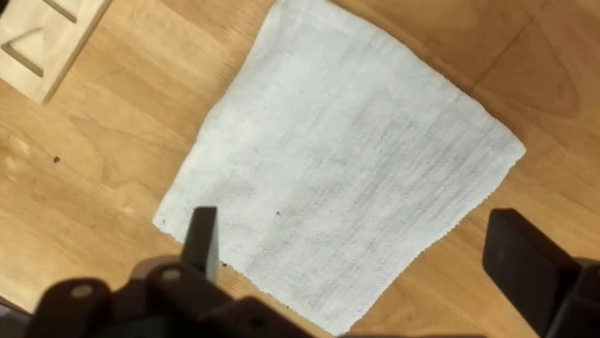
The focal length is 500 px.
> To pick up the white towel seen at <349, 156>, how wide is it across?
20.4 centimetres
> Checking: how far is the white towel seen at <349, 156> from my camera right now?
37.9 centimetres
